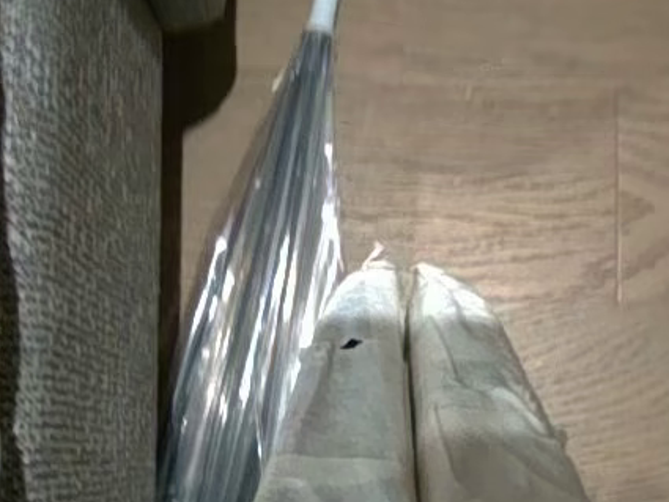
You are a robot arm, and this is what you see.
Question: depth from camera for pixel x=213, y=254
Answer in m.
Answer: 0.617 m

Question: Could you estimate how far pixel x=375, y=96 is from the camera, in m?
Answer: 0.643 m

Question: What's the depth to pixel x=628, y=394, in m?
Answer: 0.609 m

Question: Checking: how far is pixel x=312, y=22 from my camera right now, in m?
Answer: 0.627 m

